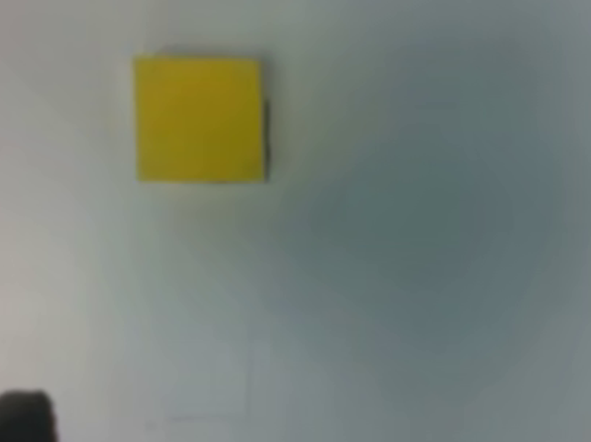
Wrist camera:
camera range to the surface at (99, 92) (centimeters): 32.3
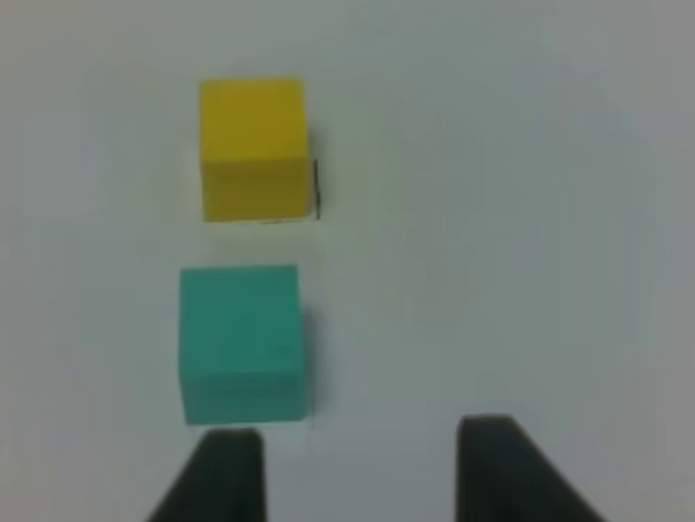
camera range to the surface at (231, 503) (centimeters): 9.8
